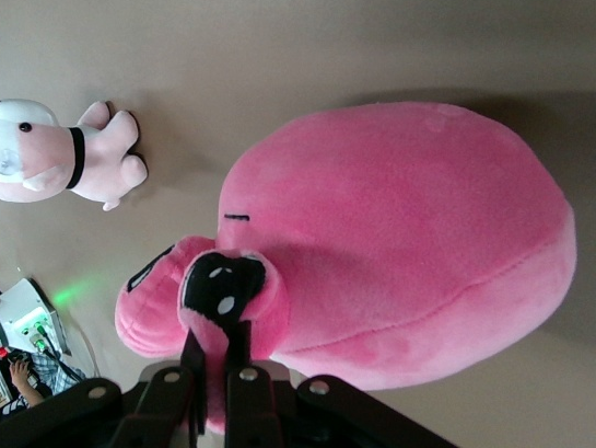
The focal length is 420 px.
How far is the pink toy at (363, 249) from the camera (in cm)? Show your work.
Physical span ≈ 19.1 cm
Endpoints: (116, 308), (567, 201)
Apparent span = √((567 - 116)² + (308 - 201)²) = 464 px
Depth = focal length × physical span / apparent span = 420 × 19.1 / 464 = 17.3 cm
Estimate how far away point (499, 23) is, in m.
0.23
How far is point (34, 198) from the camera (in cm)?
45.0
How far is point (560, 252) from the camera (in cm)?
16.9
